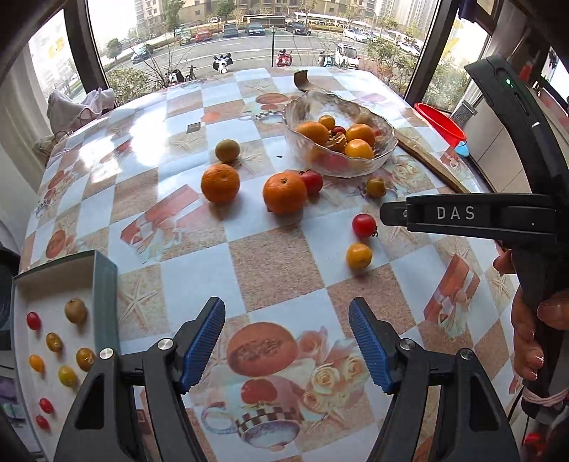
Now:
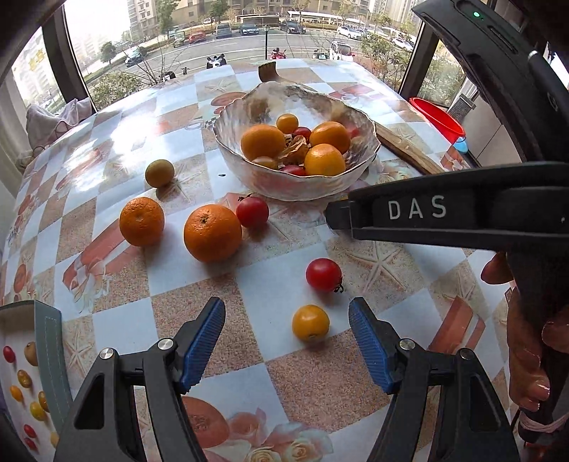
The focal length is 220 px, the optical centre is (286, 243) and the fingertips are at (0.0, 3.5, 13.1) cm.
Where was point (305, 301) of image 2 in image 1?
[353, 242]
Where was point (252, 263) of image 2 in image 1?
[312, 217]
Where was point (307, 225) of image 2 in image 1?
[348, 195]
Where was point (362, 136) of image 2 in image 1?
[383, 136]
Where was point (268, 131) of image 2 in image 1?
[319, 127]
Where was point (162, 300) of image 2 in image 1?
[239, 244]
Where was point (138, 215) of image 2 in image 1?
[223, 176]
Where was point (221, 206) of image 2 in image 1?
[294, 174]
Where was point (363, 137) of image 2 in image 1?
[384, 136]
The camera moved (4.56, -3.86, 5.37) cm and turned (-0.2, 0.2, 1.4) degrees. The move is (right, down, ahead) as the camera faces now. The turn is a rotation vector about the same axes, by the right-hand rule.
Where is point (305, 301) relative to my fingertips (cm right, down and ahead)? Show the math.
In image 1: (353, 242)
Lens distortion: small
Without the rotation = (353, 242) rotated by (0.2, -0.2, -1.4) degrees = (352, 240)
Shift in y = 240 - 301 = -61 px
Pixels from centre = 240 - 243 = -3 px
Depth = (focal length * move down - pixels from centre * move ahead) / shift = (220 * (-3.86) - (-3) * 5.37) / (-61) = (-849.2 - (-16.11)) / (-61) = -833.09 / (-61) = 13.7 cm
Right of the camera ~ 1.2 cm
Down from the camera ~ 3.8 cm
From the fingertips = (right, down, depth) - fingertips = (1.2, 3.8, 13.7) - (0.0, 3.5, 13.1) = (1.2, 0.3, 0.6) cm
If I closed now, would that point be between the fingertips? maybe
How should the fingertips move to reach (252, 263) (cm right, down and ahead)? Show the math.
In image 1: (312, 217)
Lens distortion: small
Without the rotation = (312, 217) rotated by (0.2, -0.2, -1.4) degrees = (311, 216)
Shift in x = 311 - 252 = 59 px
Pixels from centre = 311 - 286 = 25 px
Depth = (focal length * move right - pixels from centre * move ahead) / shift = (220 * 4.56 - 25 * 5.37) / 59 = (1003.2 - 134.25) / 59 = 868.95 / 59 = 14.7 cm
Right of the camera = (x - centre x) * depth / focal length = (252 - 286) * 14.7 / 220 = -2.3 cm
Down from the camera = (y - centre y) * depth / focal length = (263 - 243) * 14.7 / 220 = 1.3 cm
From the fingertips = (right, down, depth) - fingertips = (-2.3, 1.3, 14.7) - (0.0, 3.5, 13.1) = (-2.3, -2.2, 1.6) cm
If I closed now, would that point be between the fingertips? no
